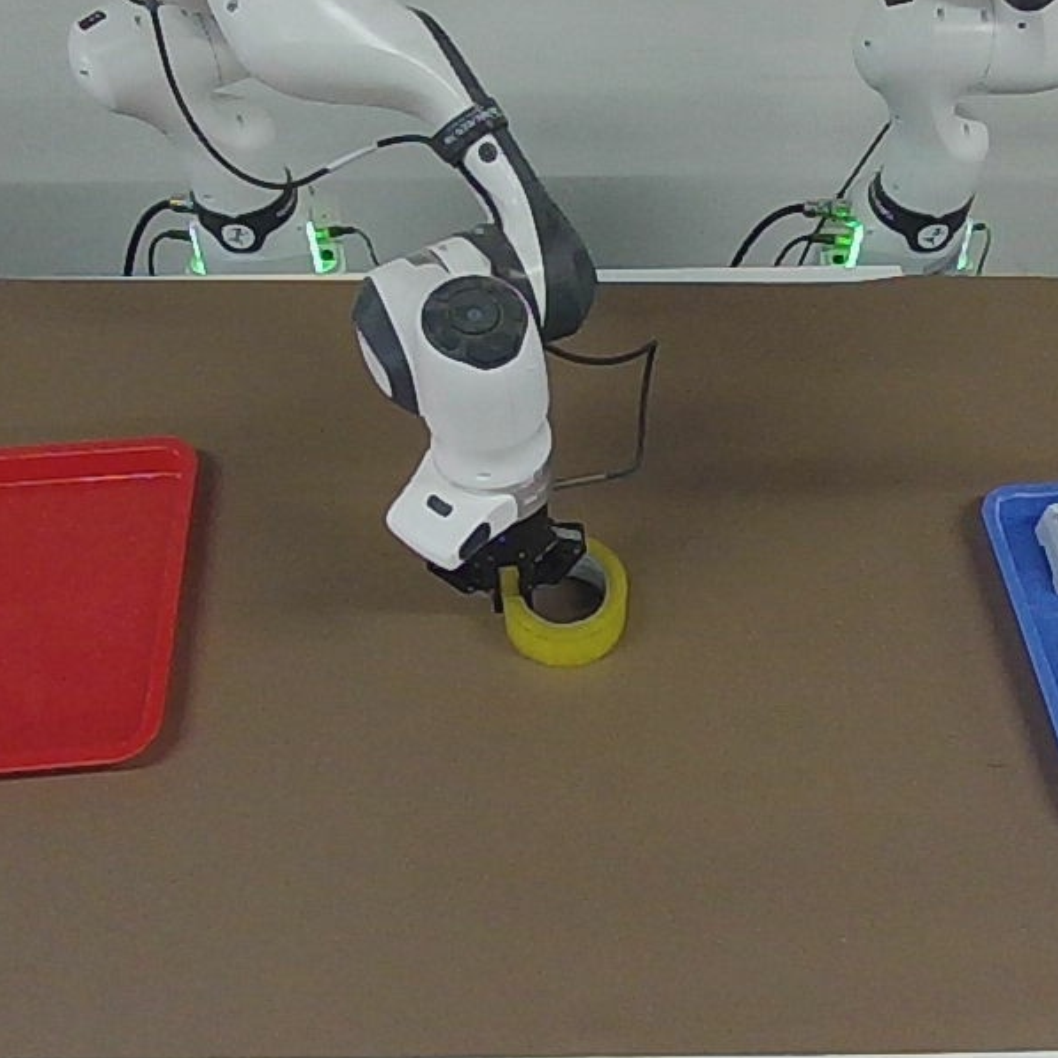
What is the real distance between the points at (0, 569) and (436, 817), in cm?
47.8
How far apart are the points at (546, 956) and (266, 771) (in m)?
0.275
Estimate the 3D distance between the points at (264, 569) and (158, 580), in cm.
9.3
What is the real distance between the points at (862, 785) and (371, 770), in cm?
40.7
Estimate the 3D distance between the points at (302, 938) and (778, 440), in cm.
63.8
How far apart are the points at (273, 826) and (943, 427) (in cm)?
74.7
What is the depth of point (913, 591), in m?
1.016
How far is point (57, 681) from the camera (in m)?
0.941
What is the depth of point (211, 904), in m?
0.836
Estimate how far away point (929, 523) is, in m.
1.056
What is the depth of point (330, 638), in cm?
97.1
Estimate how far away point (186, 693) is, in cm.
93.5
